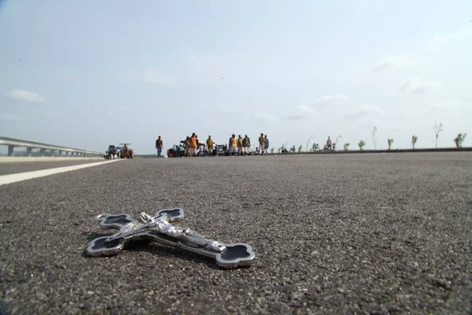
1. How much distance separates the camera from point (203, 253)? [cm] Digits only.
14.9
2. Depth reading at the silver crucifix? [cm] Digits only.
16.2
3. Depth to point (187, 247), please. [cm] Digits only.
15.4
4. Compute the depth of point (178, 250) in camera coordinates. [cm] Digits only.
16.2
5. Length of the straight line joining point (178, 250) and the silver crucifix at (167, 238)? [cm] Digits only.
0.7
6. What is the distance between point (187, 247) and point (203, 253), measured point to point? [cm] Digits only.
0.8
